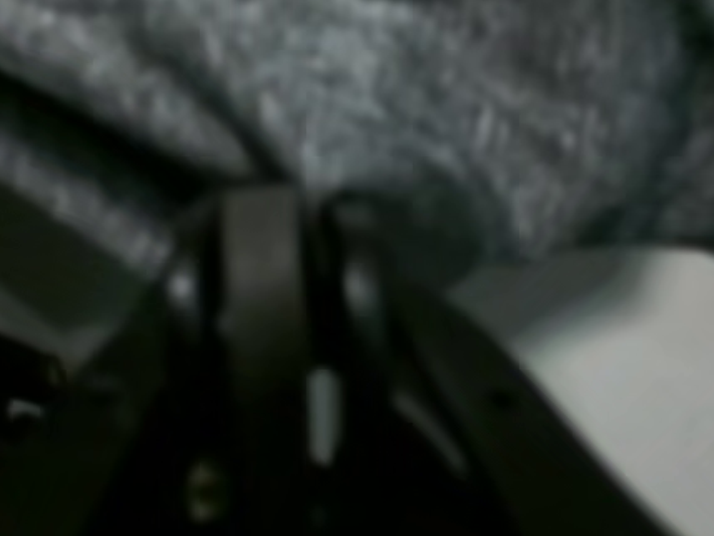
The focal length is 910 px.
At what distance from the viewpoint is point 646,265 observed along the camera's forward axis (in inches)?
5.89

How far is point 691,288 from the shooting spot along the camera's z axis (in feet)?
0.489

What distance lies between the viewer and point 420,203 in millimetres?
124

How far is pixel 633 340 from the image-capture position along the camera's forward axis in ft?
0.490
